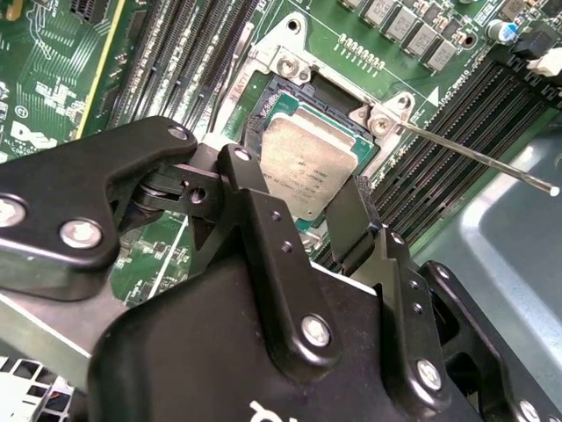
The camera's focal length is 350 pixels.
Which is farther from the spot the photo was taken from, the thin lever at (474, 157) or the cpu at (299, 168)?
cpu

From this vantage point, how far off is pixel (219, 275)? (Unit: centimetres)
7.4

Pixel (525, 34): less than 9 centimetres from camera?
no

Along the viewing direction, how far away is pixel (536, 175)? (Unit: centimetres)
15.7

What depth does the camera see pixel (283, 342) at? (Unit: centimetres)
6.2

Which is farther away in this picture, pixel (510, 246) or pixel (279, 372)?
pixel (510, 246)

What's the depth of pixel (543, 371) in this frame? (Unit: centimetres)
11.7

